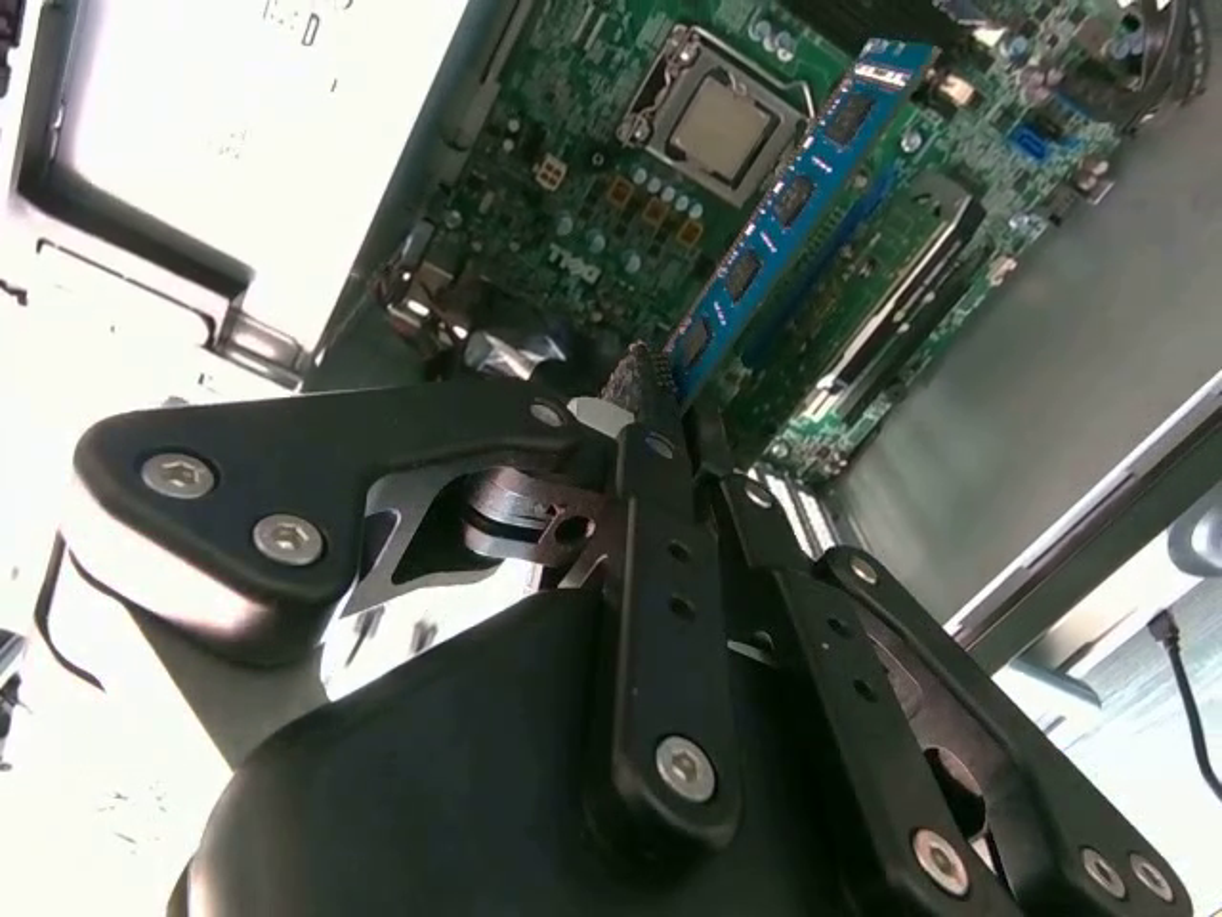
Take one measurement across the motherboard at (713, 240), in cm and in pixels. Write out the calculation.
Physical size ~ 28.1 cm
Edge pixels: (428, 240), (1035, 240)
Size in the image = 1035 - 428 = 607 px
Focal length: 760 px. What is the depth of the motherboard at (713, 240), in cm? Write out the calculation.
Depth = focal length * physical size / size in the image = 760 * 28.1 / 607 = 35.2 cm
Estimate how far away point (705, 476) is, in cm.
13.2
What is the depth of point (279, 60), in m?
0.182
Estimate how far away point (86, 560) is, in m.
0.074
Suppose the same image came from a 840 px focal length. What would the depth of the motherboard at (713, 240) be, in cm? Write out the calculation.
Depth = focal length * physical size / size in the image = 840 * 28.1 / 607 = 38.9 cm
